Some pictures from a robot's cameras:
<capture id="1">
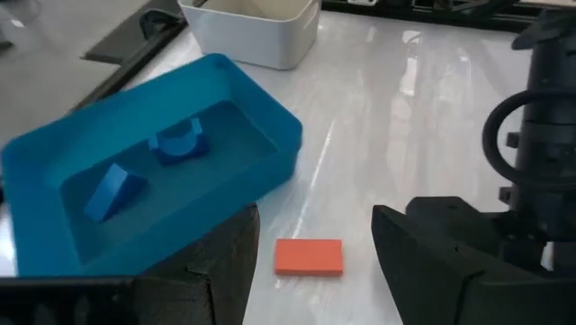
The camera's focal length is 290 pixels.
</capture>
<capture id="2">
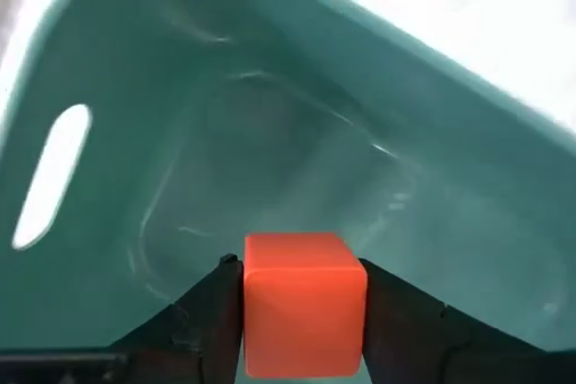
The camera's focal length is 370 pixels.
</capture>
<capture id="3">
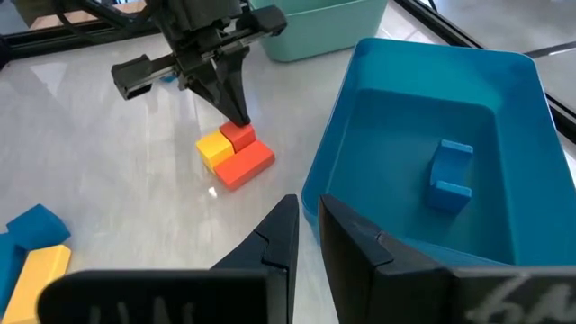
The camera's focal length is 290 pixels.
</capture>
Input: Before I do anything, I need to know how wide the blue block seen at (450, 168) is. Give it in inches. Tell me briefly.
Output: Around 1.3 inches, I'd say.
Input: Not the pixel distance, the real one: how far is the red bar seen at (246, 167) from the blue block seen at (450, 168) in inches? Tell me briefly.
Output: Looks like 7.8 inches.
